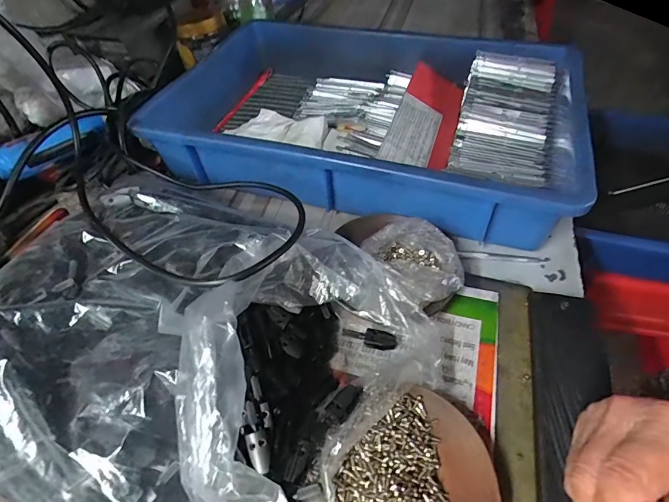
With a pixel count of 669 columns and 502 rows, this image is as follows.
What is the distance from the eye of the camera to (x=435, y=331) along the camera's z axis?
1.021ft

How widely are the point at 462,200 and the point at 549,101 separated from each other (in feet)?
0.716

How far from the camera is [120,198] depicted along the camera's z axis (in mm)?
329

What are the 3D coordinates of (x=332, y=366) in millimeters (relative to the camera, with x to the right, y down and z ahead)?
(-1, 88, 299)

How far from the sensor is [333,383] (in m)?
0.277

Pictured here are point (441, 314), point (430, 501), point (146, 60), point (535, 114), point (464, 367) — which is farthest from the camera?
point (146, 60)

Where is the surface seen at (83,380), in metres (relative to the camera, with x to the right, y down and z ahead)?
(-0.147, 0.076, 0.231)

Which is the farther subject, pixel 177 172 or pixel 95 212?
pixel 177 172

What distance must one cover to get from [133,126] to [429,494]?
1.330ft

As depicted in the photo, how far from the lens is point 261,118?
511 mm

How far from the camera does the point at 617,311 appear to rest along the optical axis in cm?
53.7

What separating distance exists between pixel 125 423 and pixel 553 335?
0.951 ft

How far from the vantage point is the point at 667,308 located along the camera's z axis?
0.507 m

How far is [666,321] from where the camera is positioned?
20.47 inches

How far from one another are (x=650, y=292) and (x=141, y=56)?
28.14 inches

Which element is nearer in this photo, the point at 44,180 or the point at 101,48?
the point at 44,180

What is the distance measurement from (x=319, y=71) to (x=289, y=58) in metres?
0.050

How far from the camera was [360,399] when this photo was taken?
0.867 ft

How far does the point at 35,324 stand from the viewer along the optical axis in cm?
25.0

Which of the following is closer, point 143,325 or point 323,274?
point 143,325

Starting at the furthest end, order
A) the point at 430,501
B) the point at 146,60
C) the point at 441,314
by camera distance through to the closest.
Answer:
the point at 146,60 > the point at 441,314 > the point at 430,501

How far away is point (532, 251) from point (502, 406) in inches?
5.92

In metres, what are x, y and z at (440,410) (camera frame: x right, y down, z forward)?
(0.070, 0.105, 0.260)
